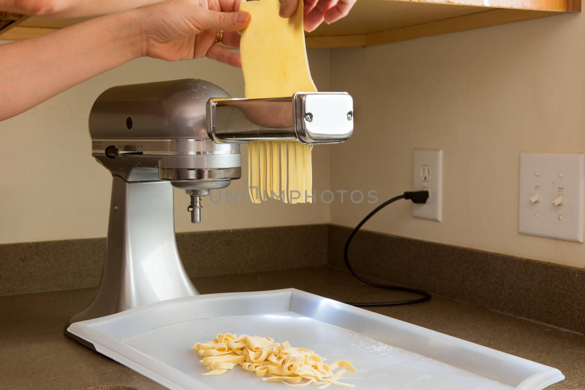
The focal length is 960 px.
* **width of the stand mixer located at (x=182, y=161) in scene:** 0.20 metres.
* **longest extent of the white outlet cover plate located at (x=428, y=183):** 0.12 metres.
